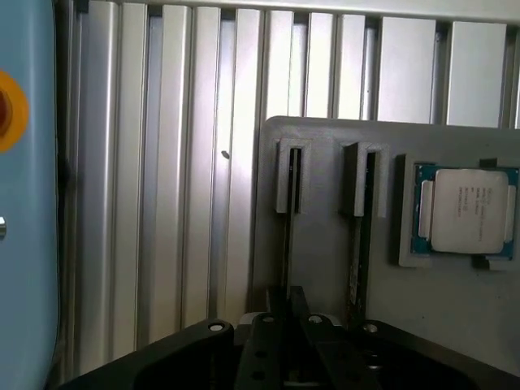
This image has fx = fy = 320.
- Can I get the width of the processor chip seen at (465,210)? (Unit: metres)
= 0.050
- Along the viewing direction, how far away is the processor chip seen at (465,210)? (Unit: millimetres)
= 157
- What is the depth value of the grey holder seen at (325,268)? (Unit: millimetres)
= 172
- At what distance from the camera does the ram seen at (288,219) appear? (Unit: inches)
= 6.3
